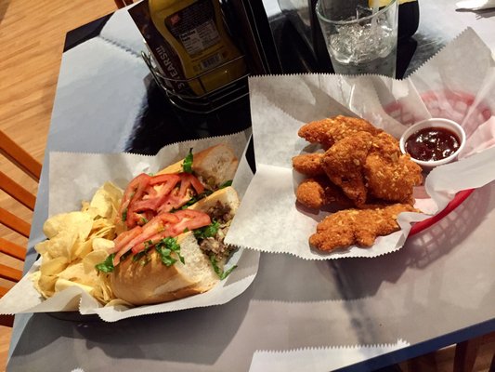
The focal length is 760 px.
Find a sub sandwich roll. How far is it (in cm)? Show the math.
Location: (181, 259)
Opposite edges: (123, 299), (239, 203)
Span in pixels = sqrt((239 - 123)**2 + (299 - 203)**2) = 151 px
Physical span ~ 15.4 cm
Depth = focal length * physical span / span in pixels = 760 * 15.4 / 151 = 77.5 cm
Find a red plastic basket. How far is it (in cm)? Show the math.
Location: (452, 112)
Opposite edges: (436, 222), (449, 90)
Span in pixels = sqrt((449 - 436)**2 + (222 - 90)**2) = 133 px
Physical span ~ 14.2 cm
Depth = focal length * physical span / span in pixels = 760 * 14.2 / 133 = 81.1 cm
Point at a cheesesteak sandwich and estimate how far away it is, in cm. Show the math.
Location: (175, 229)
Opposite edges: (128, 301), (227, 147)
Span in pixels = sqrt((227 - 128)**2 + (301 - 147)**2) = 183 px
Physical span ~ 19.2 cm
Depth = focal length * physical span / span in pixels = 760 * 19.2 / 183 = 79.7 cm
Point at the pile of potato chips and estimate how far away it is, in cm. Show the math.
Location: (79, 246)
Opposite edges: (46, 298), (110, 182)
Span in pixels = sqrt((110 - 46)**2 + (298 - 182)**2) = 132 px
Physical span ~ 14.5 cm
Depth = focal length * physical span / span in pixels = 760 * 14.5 / 132 = 83.5 cm
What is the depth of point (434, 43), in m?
0.948
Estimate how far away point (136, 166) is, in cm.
92.3
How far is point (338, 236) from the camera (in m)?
0.739
